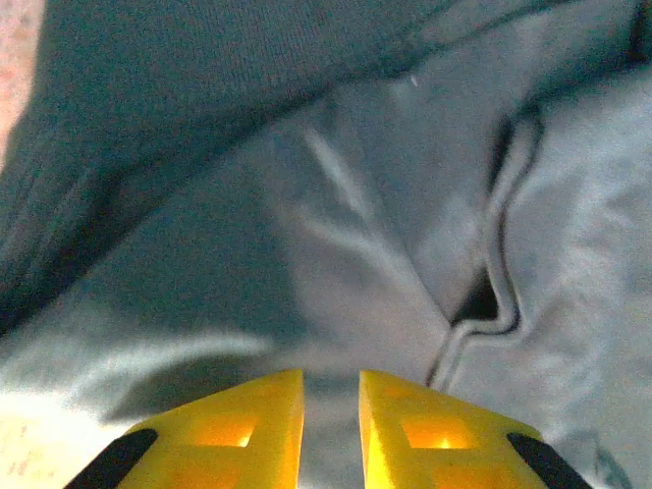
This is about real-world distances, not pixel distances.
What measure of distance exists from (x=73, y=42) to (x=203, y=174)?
35 millimetres

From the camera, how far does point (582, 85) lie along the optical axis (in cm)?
13.1

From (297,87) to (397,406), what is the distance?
0.246 ft

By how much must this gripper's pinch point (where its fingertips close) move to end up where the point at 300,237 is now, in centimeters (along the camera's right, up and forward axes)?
(-0.9, 3.6, 1.8)

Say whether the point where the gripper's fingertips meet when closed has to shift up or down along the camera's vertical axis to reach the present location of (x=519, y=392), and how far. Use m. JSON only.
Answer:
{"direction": "down", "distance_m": 0.035}

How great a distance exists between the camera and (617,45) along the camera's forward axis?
0.131 meters

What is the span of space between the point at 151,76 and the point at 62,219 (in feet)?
0.120

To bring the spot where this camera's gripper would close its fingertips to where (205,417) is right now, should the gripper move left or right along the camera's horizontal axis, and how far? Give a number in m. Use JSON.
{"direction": "left", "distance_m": 0.022}

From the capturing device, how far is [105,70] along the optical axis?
0.081 m

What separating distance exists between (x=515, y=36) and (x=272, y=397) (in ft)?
0.390

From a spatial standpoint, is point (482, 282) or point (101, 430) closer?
point (101, 430)

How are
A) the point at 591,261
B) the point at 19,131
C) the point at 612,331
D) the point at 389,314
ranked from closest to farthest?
the point at 19,131 → the point at 389,314 → the point at 591,261 → the point at 612,331

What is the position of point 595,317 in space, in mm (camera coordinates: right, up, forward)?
(128, -35, 187)

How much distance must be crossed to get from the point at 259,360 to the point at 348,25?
94 millimetres

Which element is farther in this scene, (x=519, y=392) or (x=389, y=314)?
(x=519, y=392)

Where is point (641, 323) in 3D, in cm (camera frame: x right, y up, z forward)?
(16.6, -4.2, 20.6)

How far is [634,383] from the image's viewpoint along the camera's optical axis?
228mm

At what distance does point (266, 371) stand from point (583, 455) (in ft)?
0.729

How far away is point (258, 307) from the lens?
0.366 feet

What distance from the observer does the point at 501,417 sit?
0.068m

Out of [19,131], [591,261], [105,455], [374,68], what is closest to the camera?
[105,455]

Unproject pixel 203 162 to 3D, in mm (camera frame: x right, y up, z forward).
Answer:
(-29, 19, 94)

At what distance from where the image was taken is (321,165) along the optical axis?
0.349 ft

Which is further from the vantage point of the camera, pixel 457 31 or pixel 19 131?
pixel 457 31

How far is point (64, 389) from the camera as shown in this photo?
87 millimetres

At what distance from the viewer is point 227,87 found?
91 millimetres

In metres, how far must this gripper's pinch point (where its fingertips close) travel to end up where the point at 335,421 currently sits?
0.059
